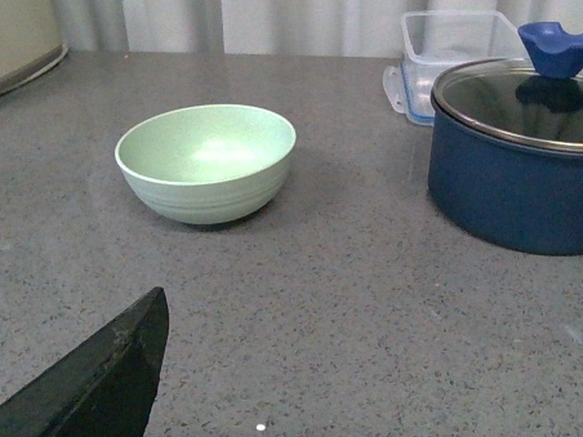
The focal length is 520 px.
1. Give me the side offset to the dark navy pot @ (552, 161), measured from the fingertips. Use cm.
right: 13.1
2. I'd like the distance from the camera to the dark navy pot. Use cm. Number only.
31.8
